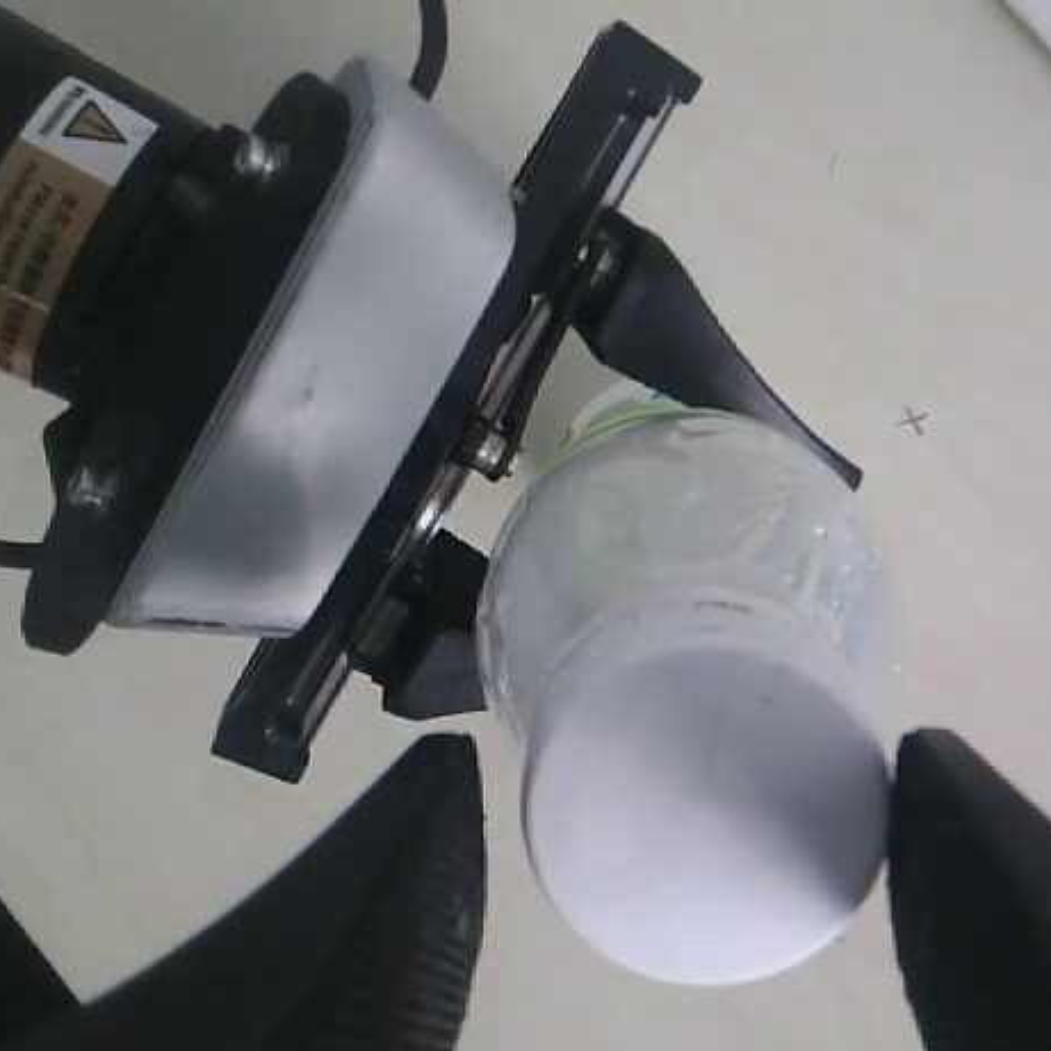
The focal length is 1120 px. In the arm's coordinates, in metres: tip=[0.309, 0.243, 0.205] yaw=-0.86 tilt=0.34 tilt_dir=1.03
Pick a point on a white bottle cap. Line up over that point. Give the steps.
White bottle cap: pixel (710, 776)
Where the gripper would land: (693, 819)
Error right in the picture ≈ 0.002 m
Error up in the picture ≈ 0.005 m
Picture right, in the arm's axes = (cos(yaw), sin(yaw)) = (cos(-0.86), sin(-0.86)) = (0.652, -0.758)
Picture up, in the arm's axes = (-sin(yaw), cos(yaw)) = (0.758, 0.652)
Move = error right × picture right + error up × picture up = 0.002 × (0.652, -0.758) + 0.005 × (0.758, 0.652) = (0.005, 0.002) m
Goal = tip + move = (0.309, 0.243) + (0.005, 0.002) = (0.314, 0.245) m
Distance to move = √(0.005² + 0.002²) = 0.005 m
Lined up before the move (within 0.02 m)? 0.005 < 0.02, so yes
